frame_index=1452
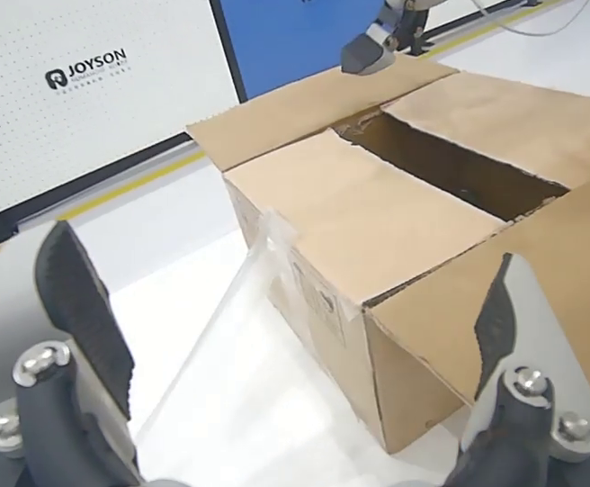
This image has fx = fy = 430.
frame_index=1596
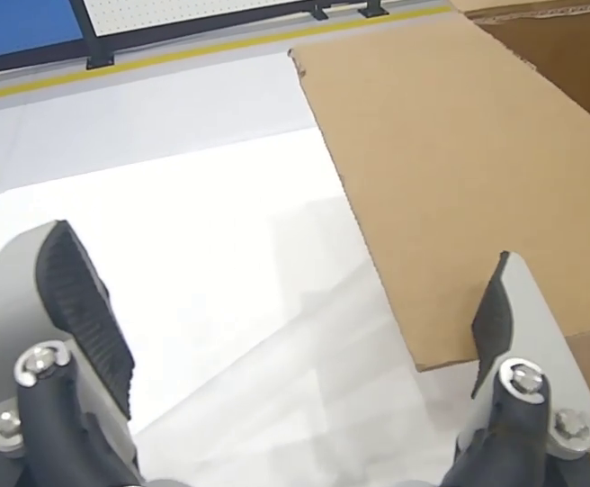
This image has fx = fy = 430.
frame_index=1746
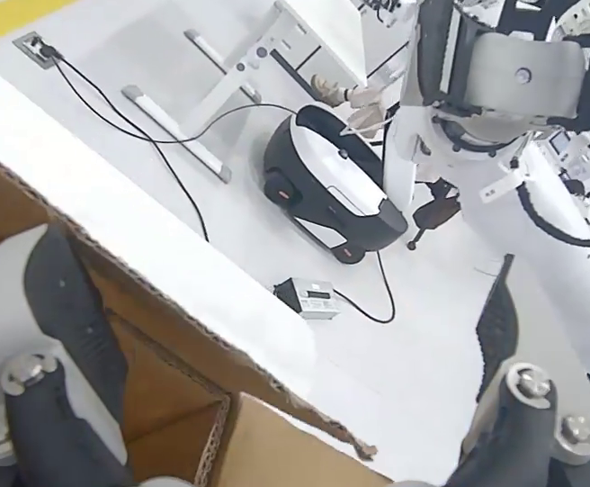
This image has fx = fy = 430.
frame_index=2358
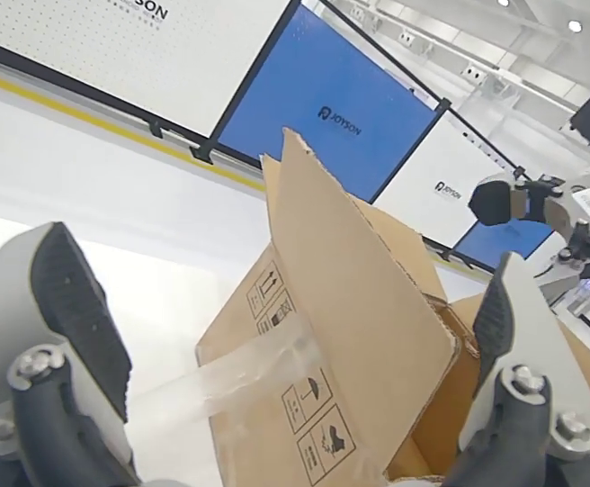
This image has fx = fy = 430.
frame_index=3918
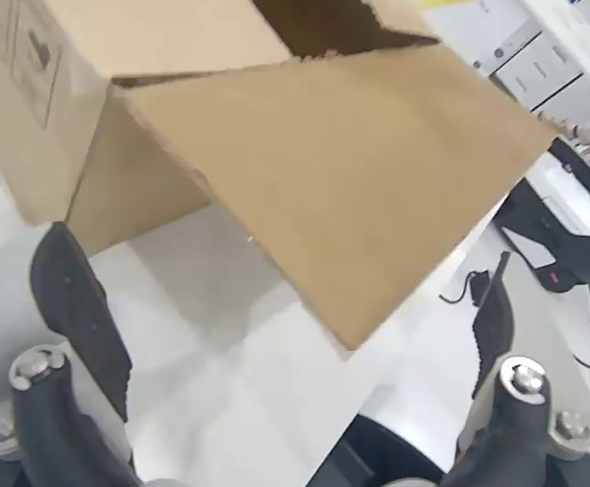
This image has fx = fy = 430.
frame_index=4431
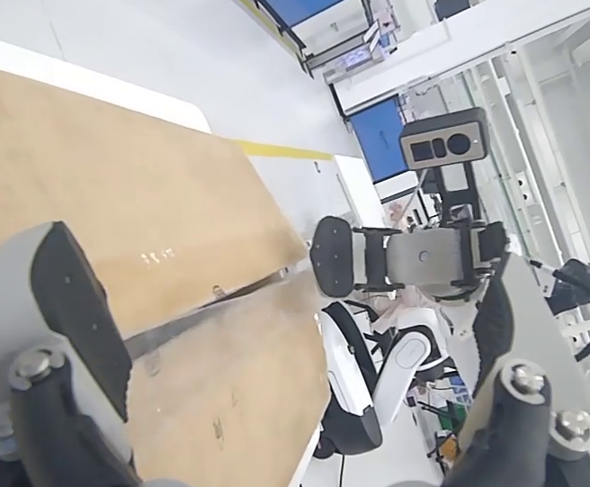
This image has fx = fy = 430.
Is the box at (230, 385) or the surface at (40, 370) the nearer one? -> The surface at (40, 370).
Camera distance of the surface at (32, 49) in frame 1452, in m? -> Around 1.94 m.
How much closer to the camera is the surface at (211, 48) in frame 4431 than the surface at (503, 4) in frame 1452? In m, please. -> 0.77 m.
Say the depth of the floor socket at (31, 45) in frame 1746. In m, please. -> Around 1.35 m.
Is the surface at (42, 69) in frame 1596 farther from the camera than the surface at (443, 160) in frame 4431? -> Yes.
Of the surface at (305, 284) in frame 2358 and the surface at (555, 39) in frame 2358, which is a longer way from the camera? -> The surface at (555, 39) in frame 2358.
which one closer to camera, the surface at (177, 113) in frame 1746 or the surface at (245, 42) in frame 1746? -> The surface at (177, 113) in frame 1746.
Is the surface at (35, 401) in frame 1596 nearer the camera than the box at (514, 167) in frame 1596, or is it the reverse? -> The surface at (35, 401) in frame 1596.
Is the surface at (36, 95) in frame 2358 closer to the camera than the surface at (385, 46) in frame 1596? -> No.
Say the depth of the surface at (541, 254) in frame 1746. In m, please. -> Around 0.40 m.
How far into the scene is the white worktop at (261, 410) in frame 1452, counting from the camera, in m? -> Around 0.38 m.
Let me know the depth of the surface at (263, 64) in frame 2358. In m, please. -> Around 2.41 m.
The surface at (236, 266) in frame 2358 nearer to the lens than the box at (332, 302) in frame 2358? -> No.
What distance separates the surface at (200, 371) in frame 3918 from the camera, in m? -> Around 0.29 m.
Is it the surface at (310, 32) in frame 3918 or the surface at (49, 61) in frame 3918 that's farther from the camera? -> The surface at (310, 32) in frame 3918.
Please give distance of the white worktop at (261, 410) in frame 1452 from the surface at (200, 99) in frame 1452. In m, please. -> Around 2.40 m.
